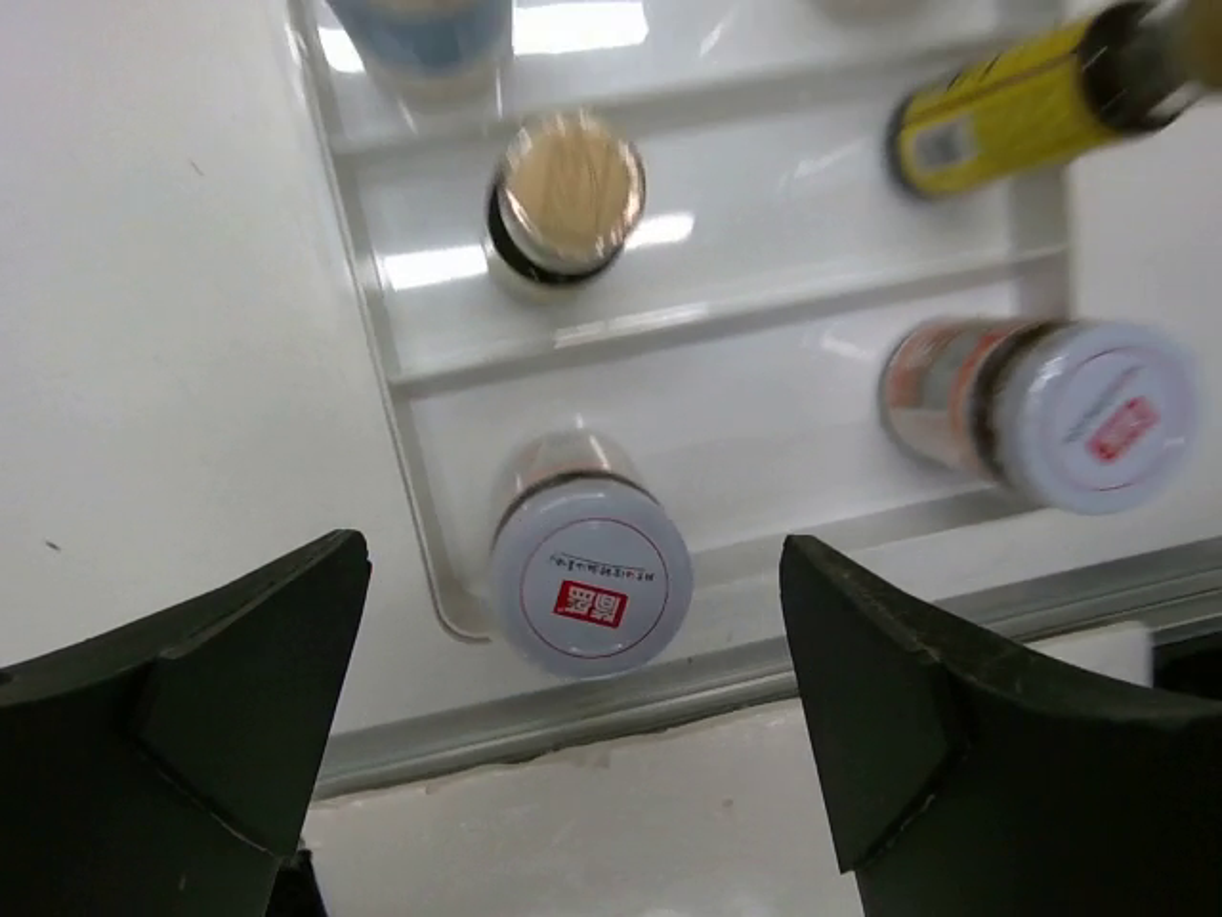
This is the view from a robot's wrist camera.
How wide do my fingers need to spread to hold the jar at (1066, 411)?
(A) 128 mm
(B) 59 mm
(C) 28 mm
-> B
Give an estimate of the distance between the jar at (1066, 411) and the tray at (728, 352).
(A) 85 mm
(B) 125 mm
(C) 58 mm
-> B
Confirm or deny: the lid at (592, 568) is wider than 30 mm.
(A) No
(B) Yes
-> B
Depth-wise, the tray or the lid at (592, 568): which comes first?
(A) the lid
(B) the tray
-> A
